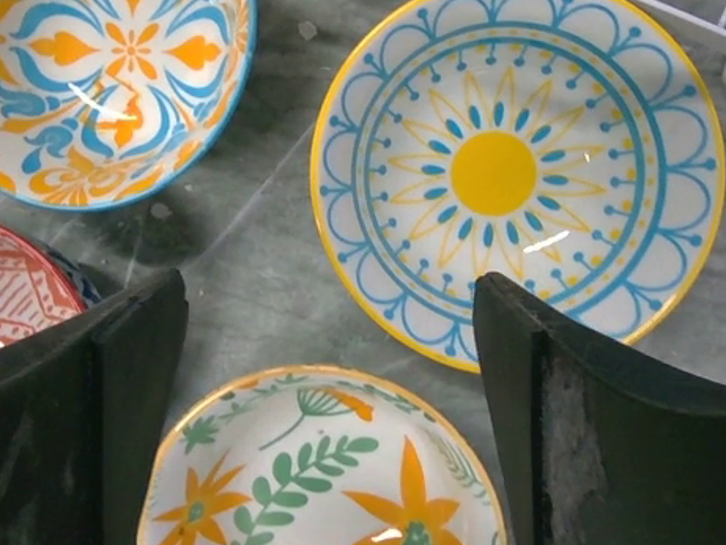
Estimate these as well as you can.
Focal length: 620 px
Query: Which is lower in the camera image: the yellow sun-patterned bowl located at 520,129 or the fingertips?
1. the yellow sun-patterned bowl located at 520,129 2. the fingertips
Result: 2
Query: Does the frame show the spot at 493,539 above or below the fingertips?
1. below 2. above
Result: 1
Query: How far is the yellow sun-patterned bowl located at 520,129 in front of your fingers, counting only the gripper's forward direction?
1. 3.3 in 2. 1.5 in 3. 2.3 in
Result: 1
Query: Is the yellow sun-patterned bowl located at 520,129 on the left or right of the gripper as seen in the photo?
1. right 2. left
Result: 1
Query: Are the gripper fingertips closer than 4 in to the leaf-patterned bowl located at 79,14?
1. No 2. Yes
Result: 1
